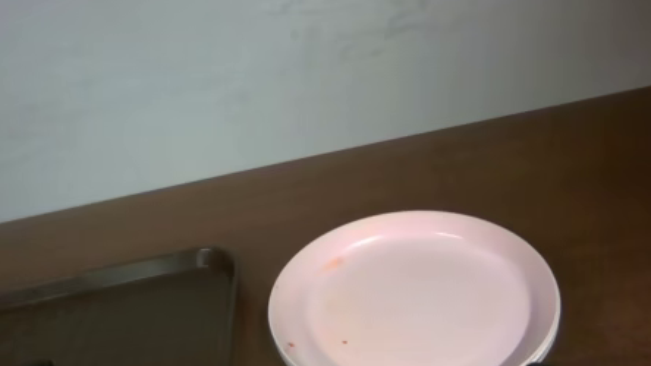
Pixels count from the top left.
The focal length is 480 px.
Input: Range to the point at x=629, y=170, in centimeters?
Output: about 45cm
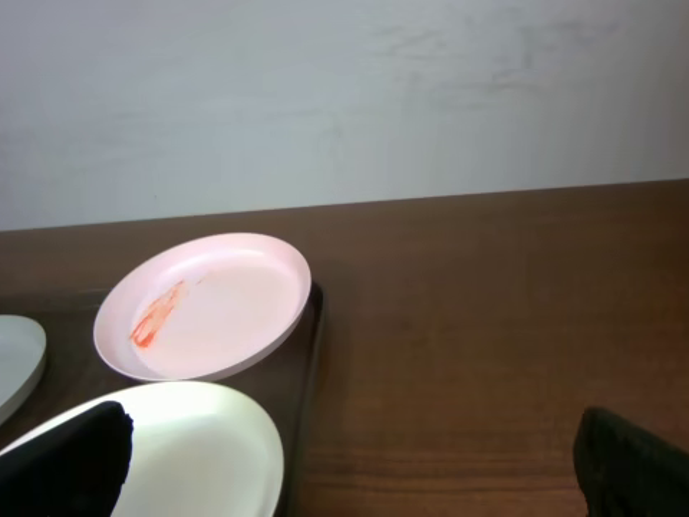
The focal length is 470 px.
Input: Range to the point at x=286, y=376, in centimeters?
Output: about 35cm
